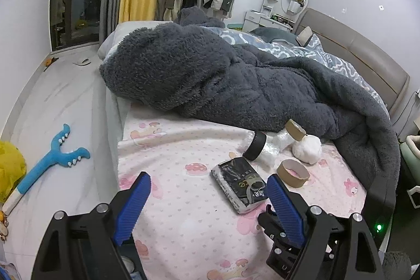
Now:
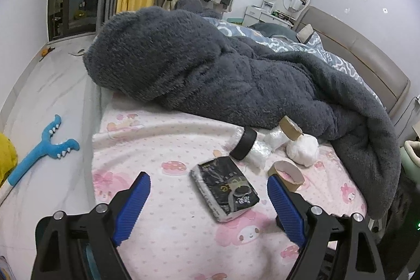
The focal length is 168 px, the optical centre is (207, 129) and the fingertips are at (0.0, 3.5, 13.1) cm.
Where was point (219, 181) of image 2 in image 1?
[237, 178]
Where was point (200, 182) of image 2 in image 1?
[221, 180]
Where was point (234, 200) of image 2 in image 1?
[251, 193]
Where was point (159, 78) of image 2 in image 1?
[179, 89]
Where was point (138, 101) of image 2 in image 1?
[158, 110]
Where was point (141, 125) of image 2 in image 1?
[163, 132]
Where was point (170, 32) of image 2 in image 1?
[187, 48]
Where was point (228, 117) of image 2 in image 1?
[239, 123]
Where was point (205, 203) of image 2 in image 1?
[226, 198]
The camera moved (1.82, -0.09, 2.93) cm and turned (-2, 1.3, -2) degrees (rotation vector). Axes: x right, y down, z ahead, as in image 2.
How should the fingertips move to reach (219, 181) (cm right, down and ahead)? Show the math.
Same point in image 1: (237, 178)
Lens distortion: too large to triangulate
Depth by eye ≈ 17.9 cm
Right of the camera ≈ 1.3 cm
Down from the camera ≈ 5.7 cm
Offset = (right, down, depth) - fingertips = (1.3, 5.7, 17.9) - (0.0, 3.5, 13.1) = (1.3, 2.2, 4.8) cm
Is that point where the fingertips would close? no
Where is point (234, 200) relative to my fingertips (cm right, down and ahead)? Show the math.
Same point in image 1: (251, 193)
Lens distortion: too large to triangulate
Depth by eye ≈ 16.4 cm
Right of the camera ≈ 2.8 cm
Down from the camera ≈ 7.4 cm
Offset = (right, down, depth) - fingertips = (2.8, 7.4, 16.4) - (0.0, 3.5, 13.1) = (2.8, 3.9, 3.3) cm
Is that point where the fingertips would close? no
